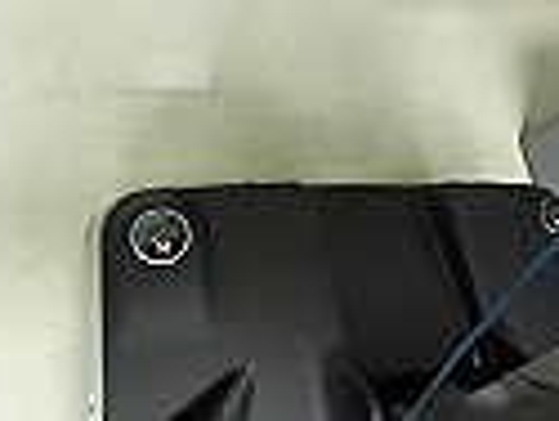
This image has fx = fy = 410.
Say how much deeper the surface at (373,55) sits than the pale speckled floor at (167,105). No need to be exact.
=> The surface at (373,55) sits 18cm further back.
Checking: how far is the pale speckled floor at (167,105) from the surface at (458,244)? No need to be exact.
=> Around 54cm, point to point.
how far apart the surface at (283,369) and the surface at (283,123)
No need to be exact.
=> roughly 52cm
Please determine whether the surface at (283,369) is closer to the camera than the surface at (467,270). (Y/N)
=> Y
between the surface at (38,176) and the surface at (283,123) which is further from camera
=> The surface at (283,123) is the more distant one.
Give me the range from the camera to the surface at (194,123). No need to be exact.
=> The camera is 74cm from the surface at (194,123).
